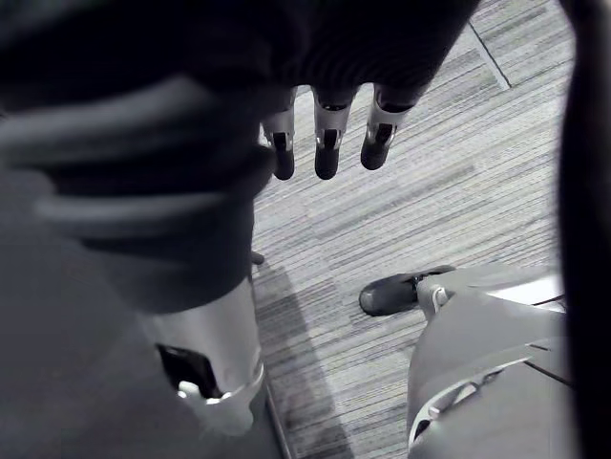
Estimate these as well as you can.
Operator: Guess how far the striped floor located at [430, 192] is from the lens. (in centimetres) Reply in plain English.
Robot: The camera is 58.5 centimetres from the striped floor located at [430, 192].
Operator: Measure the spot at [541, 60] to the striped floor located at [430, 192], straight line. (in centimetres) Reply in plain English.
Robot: Close to 32.7 centimetres.
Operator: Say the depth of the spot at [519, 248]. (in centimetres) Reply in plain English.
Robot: Its depth is about 52.2 centimetres.
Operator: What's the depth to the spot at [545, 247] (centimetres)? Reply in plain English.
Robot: Close to 50.9 centimetres.
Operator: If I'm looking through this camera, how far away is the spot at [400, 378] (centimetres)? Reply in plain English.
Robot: It's roughly 55.1 centimetres from the lens.
